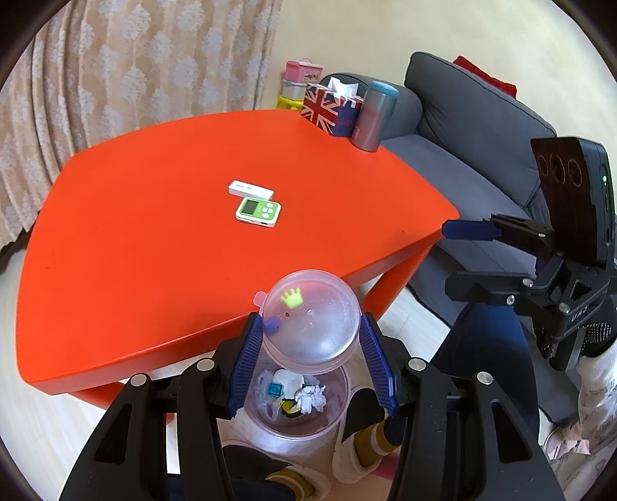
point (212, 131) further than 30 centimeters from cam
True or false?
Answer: True.
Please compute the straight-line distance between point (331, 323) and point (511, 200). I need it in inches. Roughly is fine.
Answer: 45 inches.
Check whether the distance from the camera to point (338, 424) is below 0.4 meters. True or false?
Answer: False.
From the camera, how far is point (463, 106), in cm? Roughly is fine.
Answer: 70 centimeters.
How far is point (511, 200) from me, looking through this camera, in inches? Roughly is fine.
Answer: 30 inches.
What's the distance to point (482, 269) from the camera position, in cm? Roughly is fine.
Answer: 56 centimeters.
